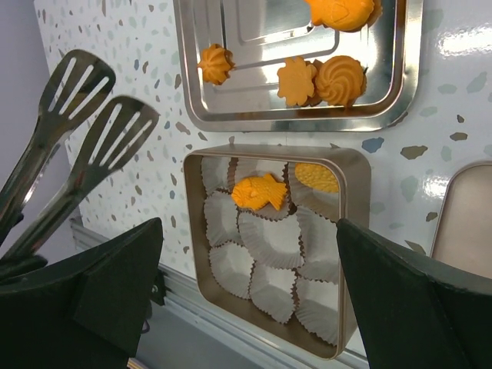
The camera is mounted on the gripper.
Taking the point where the gripper's fingers meet when closed as the origin, give the x, y, z location of the flower in metres along the camera axes, x forward, y left, z up. (0.116, -0.042, 0.113)
Give the vector from the gripper fingertips to the swirl in metres, in the camera frame with x forward, y left, z up. (0.094, -0.074, 0.106)
Using the camera's axis convention (x forward, y left, z up), give the vector in metres that goes from the gripper's fingertips to the fish-shaped orange cookie. (0.164, -0.011, 0.014)
